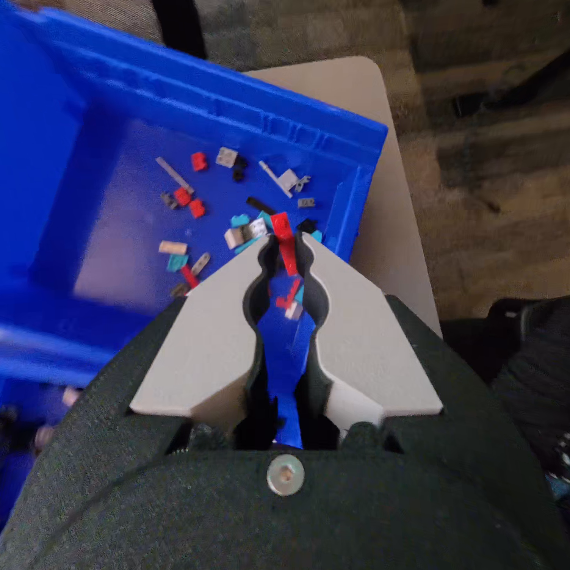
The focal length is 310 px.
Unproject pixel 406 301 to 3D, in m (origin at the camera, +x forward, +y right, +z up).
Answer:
(0.332, 0.131, -0.016)

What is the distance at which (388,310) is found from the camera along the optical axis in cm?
9.0

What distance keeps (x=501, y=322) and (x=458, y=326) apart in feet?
0.267

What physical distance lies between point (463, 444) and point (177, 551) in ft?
0.169

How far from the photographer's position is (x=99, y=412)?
65 mm

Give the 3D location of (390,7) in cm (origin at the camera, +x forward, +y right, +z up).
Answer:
(113.2, 41.2, 108.7)

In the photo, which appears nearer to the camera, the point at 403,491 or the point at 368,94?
the point at 403,491

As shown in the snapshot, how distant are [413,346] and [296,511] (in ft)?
0.156

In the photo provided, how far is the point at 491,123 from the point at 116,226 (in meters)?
1.459

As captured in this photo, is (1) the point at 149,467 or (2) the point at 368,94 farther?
(2) the point at 368,94

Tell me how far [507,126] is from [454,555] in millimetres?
1596

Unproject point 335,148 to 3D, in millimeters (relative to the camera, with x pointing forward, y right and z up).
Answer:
(256, 43, 119)

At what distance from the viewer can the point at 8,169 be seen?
0.235 meters

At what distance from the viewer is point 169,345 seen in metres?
0.080

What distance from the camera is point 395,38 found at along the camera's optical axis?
1.136 m

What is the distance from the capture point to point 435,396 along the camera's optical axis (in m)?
0.068

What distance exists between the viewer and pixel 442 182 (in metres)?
1.163

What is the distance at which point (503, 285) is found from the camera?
1187mm

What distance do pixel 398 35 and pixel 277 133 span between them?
4.270 feet

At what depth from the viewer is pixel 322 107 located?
21.4 centimetres
